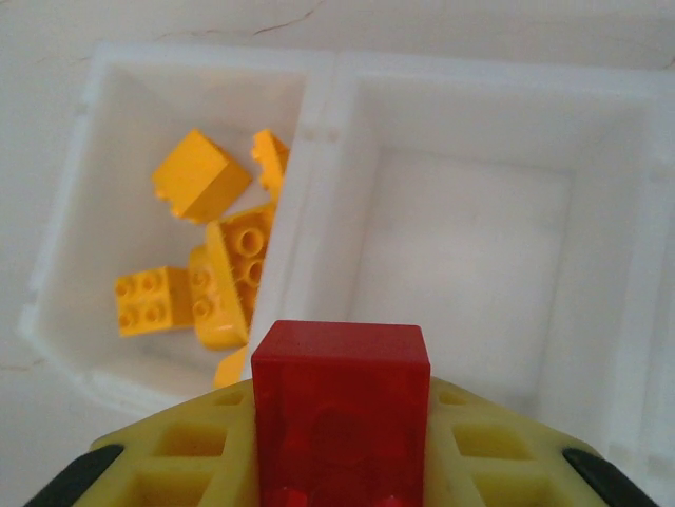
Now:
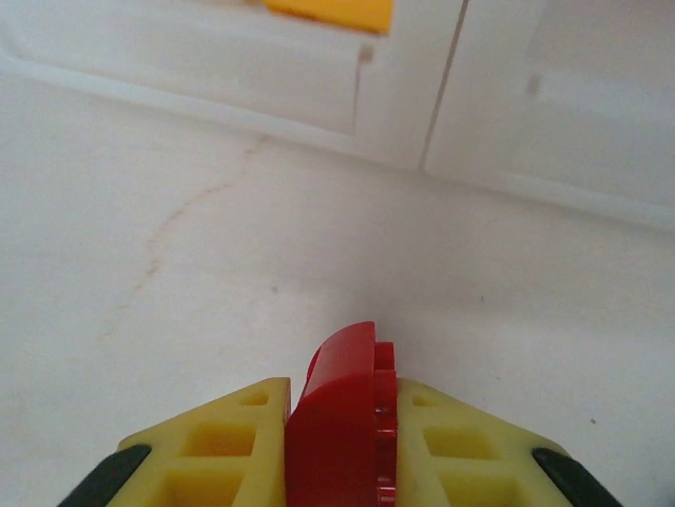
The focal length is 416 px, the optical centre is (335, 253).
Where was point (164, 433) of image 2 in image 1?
on the gripper
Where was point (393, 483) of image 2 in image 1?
on the gripper
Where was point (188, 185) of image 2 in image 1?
hidden
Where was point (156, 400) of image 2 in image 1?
out of view
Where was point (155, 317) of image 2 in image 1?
out of view
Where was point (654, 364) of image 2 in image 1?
out of view
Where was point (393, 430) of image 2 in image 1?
on the gripper
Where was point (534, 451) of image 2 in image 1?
on the gripper
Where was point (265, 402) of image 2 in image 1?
on the gripper
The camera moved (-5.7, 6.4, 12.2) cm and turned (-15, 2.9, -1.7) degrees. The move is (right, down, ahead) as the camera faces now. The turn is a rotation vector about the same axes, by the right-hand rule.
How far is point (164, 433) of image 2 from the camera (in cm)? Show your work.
In image 1: it moves with the camera, so can't triangulate
Depth ≈ 6.7 cm
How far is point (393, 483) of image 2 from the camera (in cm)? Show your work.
In image 1: it moves with the camera, so can't triangulate
Depth ≈ 7.3 cm
